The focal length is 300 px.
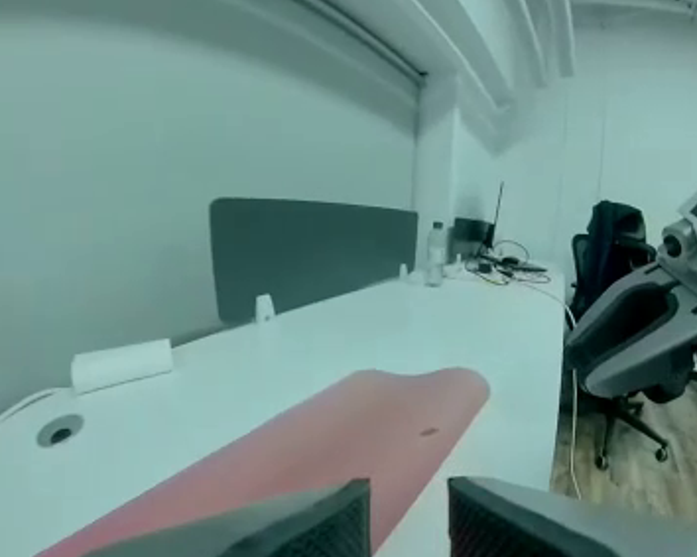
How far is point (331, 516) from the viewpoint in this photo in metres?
0.073

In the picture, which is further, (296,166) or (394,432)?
(296,166)

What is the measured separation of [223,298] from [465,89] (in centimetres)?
172.2

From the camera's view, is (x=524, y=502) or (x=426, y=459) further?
(x=426, y=459)

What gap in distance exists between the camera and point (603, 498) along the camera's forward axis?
27.72 inches

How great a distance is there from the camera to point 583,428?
1141 millimetres

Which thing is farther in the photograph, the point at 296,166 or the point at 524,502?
the point at 296,166

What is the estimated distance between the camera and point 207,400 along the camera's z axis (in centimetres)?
35.8

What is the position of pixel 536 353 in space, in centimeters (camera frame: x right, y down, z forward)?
(34.0, 12.9, 46.0)

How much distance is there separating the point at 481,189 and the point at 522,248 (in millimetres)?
620

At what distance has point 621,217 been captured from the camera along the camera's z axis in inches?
47.35

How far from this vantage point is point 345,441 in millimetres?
273

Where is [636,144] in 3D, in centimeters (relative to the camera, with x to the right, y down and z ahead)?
(201.4, -111.3, 153.0)

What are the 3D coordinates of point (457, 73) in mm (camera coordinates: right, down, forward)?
(531, -1132, 1430)

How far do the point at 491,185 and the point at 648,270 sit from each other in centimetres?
226.8

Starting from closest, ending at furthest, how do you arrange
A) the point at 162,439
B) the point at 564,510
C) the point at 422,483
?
the point at 564,510 → the point at 422,483 → the point at 162,439

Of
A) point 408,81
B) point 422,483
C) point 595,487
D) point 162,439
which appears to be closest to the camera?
point 422,483

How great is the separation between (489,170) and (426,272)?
61.59 inches

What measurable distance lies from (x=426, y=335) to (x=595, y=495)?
112.6cm

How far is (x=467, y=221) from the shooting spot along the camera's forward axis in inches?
64.73

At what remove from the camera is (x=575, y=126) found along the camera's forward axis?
1.806m

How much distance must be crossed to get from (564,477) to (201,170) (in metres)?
1.703

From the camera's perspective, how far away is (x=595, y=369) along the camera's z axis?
153 mm
